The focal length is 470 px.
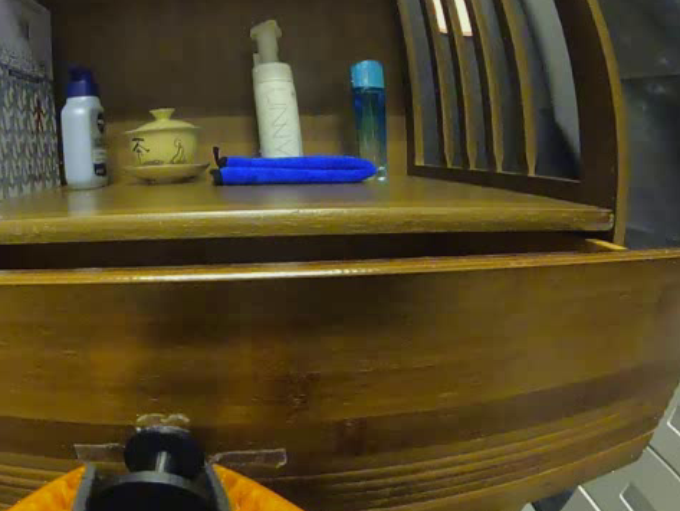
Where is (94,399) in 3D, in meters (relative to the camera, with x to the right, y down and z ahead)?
(-0.073, 0.052, 0.125)

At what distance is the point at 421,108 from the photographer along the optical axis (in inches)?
20.91

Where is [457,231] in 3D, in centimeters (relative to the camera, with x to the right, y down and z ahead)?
(6.5, -1.5, 24.8)

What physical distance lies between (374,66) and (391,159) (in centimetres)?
15.1

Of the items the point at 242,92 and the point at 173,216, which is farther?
the point at 242,92

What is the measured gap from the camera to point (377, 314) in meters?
0.141

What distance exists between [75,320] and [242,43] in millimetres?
494

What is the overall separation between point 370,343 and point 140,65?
49.6cm

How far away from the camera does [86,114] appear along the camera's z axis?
360 mm

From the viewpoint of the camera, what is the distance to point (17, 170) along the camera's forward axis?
0.328 metres

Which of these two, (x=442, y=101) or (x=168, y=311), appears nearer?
(x=168, y=311)

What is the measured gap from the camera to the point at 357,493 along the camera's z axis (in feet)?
0.520

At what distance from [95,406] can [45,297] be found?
0.145 ft

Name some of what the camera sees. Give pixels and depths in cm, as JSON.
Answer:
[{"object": "drawer knob", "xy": [153, 494], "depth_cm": 10.4}]

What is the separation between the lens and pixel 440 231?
24.4 centimetres

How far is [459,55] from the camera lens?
16.17 inches

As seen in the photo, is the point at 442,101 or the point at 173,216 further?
the point at 442,101

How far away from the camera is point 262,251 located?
0.750 ft
